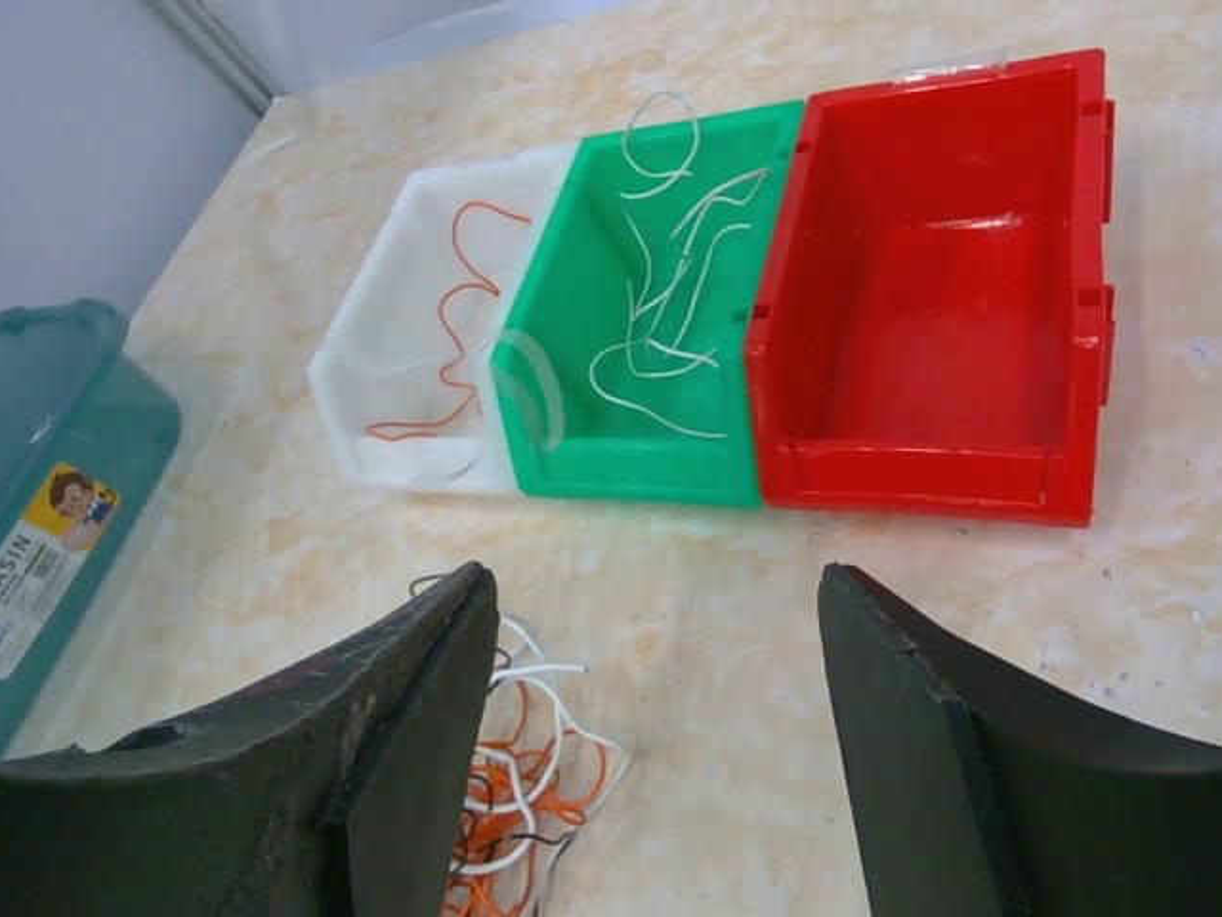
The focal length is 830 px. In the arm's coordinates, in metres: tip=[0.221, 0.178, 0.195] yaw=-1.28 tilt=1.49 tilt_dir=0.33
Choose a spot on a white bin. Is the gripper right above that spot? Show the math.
White bin: pixel (386, 396)
Going straight down, the gripper lands at: (881, 800)
Error right in the image: about -0.233 m
Error up in the image: about 0.223 m
Image right, in the arm's axes = (cos(yaw), sin(yaw)) = (cos(-1.28), sin(-1.28)) = (0.287, -0.958)
Image up, in the arm's axes = (-sin(yaw), cos(yaw)) = (0.958, 0.287)
Move = error right * image right + error up * image up = -0.233 * (0.287, -0.958) + 0.223 * (0.958, 0.287) = (0.147, 0.287) m
Goal = tip + move = (0.221, 0.178) + (0.147, 0.287) = (0.368, 0.465) m
Length of the move = sqrt(0.147^2 + 0.287^2) = 0.322 m
Lined up (within 0.02 m)? 0.322 >= 0.02, so no
